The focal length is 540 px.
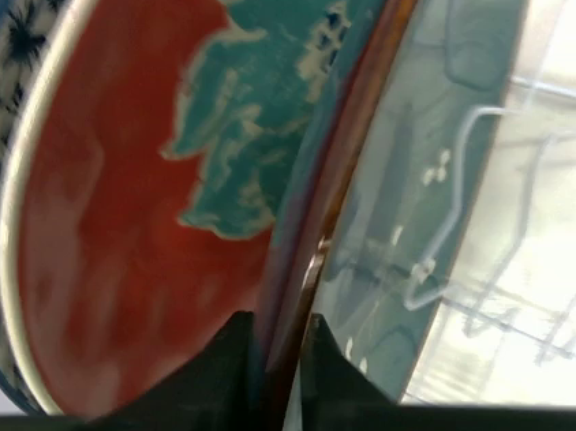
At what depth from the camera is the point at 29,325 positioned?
126mm

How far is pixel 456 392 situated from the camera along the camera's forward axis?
29.3 centimetres

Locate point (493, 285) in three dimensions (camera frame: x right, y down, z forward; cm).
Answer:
(10.8, 3.7, 27.5)

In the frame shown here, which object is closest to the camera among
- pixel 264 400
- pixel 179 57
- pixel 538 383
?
pixel 264 400

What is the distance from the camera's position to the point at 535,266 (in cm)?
26.3

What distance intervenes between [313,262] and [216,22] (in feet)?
0.24

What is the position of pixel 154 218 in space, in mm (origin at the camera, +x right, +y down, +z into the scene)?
(-39, 1, 157)

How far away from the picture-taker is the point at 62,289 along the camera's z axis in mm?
132

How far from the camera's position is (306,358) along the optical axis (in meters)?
0.10

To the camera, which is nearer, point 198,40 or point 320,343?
point 320,343

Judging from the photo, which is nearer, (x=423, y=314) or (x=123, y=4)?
(x=123, y=4)

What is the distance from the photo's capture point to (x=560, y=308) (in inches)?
10.20

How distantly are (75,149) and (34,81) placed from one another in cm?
1.8

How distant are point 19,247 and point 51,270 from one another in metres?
0.01

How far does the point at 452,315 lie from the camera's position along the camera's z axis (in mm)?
288

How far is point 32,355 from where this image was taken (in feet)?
0.42

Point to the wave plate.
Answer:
[456, 162]
